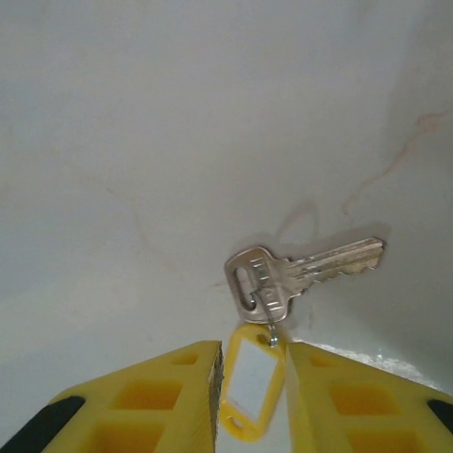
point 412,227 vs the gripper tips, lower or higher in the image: Higher
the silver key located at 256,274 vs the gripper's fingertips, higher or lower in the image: Higher
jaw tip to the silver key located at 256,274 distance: 3.3 centimetres
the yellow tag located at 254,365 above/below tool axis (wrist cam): Down 2.7 centimetres
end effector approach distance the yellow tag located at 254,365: 2.3 centimetres
